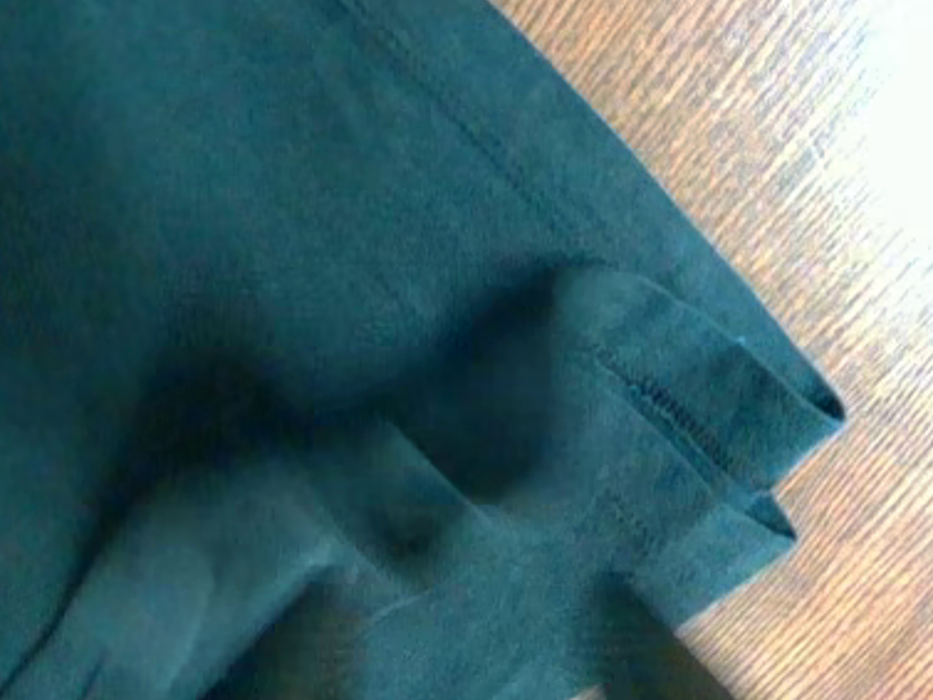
Along the camera's viewing axis, the fabric at (228, 350) is 217 millimeters out.
Measured against the claw, the fabric at (228, 350) lies left.
